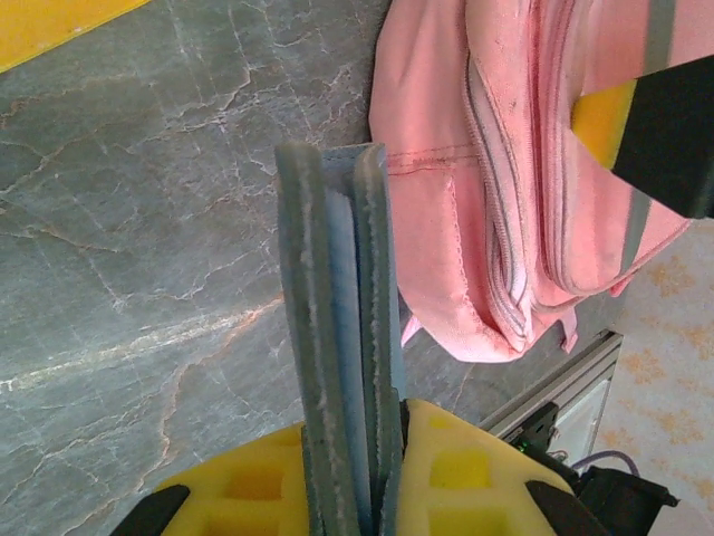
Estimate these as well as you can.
Measured from the camera, is the point at (239, 293) farther than the point at (712, 312)? Yes or no?
=> No.
Estimate depth: the point at (420, 69).
=> Its depth is about 18.8 centimeters.
Is the point at (687, 144) or is the point at (595, 91) the farther one from the camera?
=> That's the point at (595, 91).
how much deeper in the frame is the point at (665, 402) than the point at (190, 180)
=> 46.1 centimeters farther.
How far would I have to move to get from the point at (420, 69) to the point at (239, 293) in a straight line?
=> Just about 12.4 centimeters.
